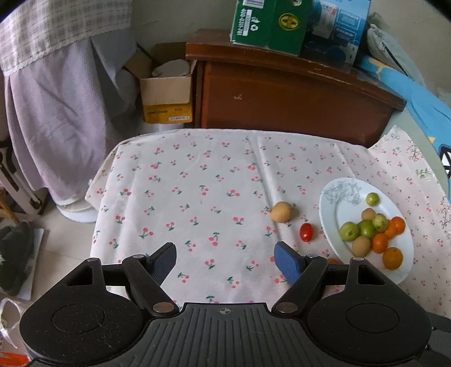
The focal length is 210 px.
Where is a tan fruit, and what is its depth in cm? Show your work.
Pixel: (281, 212)
Endpoints: (270, 211), (292, 213)
Size in pixels = √((292 - 270)² + (213 - 211)²) = 22 px
True size ≈ 2.8 cm
Depth = focal length × true size / size in pixels = 210 × 2.8 / 22 = 26.7 cm
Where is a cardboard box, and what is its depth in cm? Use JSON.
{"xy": [166, 93], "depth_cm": 44.2}
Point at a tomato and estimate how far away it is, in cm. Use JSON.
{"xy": [306, 232], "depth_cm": 24.9}
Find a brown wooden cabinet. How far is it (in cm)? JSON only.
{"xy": [282, 96], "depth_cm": 34.6}
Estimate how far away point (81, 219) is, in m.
0.560
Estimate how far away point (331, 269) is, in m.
0.085
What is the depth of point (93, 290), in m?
0.062
